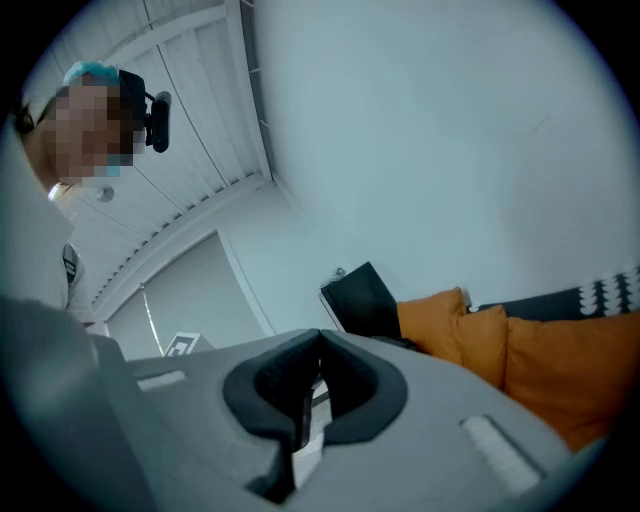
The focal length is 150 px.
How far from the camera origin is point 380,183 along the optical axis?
68.8cm

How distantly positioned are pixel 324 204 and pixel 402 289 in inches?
37.92

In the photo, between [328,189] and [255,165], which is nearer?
[328,189]

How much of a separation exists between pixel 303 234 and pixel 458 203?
5.666 feet

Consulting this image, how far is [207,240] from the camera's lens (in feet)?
6.704

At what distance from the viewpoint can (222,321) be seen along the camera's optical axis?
173.4cm

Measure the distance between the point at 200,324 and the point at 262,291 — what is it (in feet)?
3.684

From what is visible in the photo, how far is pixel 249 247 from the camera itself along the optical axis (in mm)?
1886

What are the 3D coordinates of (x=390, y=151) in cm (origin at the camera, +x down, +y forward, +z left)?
(-44.0, 53.3, -29.4)

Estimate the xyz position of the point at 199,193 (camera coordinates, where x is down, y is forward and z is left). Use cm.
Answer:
(-91.6, 179.0, 178.8)

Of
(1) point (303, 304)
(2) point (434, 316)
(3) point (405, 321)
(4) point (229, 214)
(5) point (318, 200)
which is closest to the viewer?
(2) point (434, 316)

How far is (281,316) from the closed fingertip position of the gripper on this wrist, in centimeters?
174.1

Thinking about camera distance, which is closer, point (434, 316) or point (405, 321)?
point (434, 316)

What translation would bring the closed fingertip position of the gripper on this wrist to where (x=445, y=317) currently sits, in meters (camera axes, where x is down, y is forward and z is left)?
(0.201, 0.385, -0.517)

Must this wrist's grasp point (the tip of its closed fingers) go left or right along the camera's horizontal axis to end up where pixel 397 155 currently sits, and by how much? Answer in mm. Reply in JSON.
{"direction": "right", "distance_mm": 322}

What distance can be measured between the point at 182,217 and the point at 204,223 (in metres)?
0.415

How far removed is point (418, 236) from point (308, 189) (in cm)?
119.4

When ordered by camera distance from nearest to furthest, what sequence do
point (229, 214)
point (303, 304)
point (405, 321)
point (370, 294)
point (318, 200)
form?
point (405, 321) → point (370, 294) → point (318, 200) → point (303, 304) → point (229, 214)

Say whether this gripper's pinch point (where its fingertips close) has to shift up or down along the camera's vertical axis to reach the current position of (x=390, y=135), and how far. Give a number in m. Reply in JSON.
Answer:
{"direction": "up", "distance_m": 0.539}

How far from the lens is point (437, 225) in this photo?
0.519 m

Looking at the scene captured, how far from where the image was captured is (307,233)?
77.88 inches

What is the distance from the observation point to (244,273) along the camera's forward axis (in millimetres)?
1776

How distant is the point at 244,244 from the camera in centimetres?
189.5

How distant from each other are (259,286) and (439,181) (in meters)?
1.871

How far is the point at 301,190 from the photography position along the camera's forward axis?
166.2 centimetres

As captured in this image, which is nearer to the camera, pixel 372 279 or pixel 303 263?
pixel 372 279

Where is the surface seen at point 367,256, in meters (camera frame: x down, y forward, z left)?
(0.007, 1.143, -0.361)
